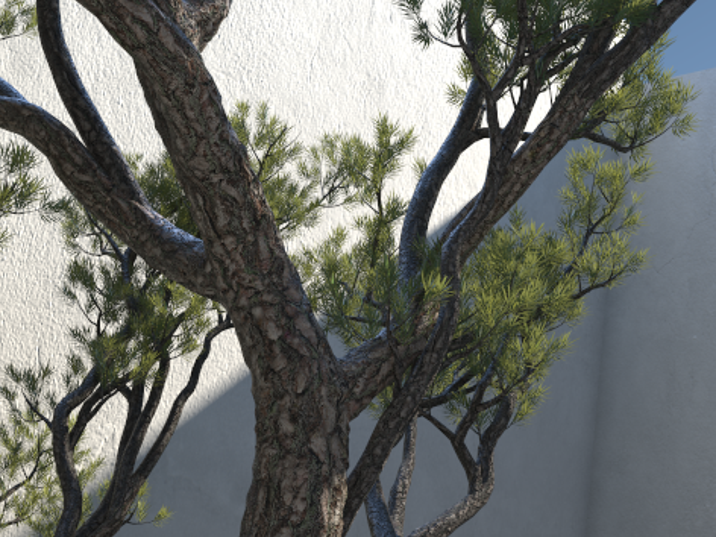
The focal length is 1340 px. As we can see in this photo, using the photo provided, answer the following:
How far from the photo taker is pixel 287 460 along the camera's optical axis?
5.31 ft

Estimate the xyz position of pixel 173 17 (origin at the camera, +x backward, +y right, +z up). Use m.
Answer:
(-1.73, -0.23, 0.31)

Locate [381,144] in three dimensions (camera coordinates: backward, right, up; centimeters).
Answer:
(-245, 4, 22)

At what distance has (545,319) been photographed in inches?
90.6

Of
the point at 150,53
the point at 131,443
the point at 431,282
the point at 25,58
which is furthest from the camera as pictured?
the point at 25,58

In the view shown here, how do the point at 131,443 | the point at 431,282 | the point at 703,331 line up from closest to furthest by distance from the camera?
the point at 431,282
the point at 131,443
the point at 703,331

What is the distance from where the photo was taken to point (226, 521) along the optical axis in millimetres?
3705

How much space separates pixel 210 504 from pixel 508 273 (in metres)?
1.93

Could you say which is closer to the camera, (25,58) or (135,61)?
(135,61)

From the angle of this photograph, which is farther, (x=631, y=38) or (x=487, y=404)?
(x=487, y=404)

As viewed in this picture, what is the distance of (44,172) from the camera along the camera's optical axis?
11.2ft

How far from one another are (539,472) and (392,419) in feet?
9.92

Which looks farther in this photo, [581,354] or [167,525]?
[581,354]

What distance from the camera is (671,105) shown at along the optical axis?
2.26 m

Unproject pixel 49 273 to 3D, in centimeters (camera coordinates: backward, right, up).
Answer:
(-341, -78, -1)

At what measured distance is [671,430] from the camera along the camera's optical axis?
15.2ft

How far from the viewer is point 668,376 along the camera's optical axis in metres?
4.68

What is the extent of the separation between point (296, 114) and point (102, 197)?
7.15 ft

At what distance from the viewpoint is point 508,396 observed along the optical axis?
2.20 metres

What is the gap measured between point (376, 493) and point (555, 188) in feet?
9.37

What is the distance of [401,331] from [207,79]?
42 cm

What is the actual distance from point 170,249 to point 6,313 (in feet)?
5.31

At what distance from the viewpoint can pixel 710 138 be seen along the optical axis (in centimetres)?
478
